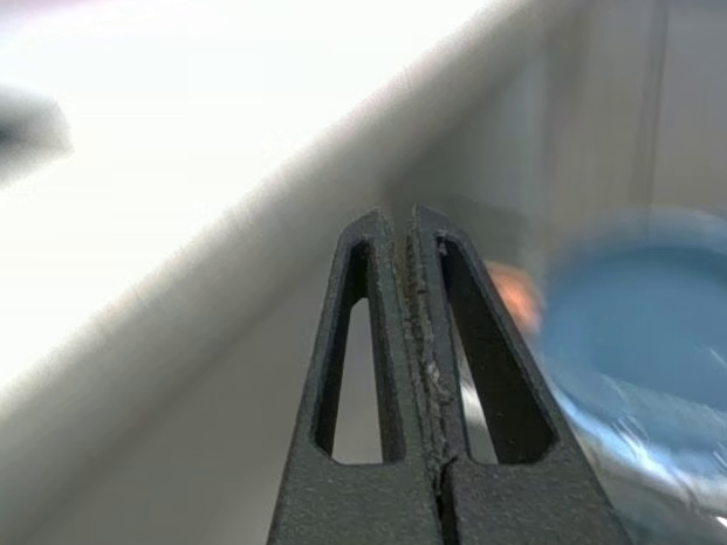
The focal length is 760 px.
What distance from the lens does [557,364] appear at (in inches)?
23.91

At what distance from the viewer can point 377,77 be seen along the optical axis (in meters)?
0.336

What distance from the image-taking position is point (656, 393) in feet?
1.928

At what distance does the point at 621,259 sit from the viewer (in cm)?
57.7

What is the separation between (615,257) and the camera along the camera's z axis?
0.579 meters

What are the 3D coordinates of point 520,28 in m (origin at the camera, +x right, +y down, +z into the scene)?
(0.089, -0.142, 0.442)

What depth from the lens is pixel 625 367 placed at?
0.595 meters

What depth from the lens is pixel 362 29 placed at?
37.7 centimetres

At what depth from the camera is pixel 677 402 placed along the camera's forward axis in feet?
1.906
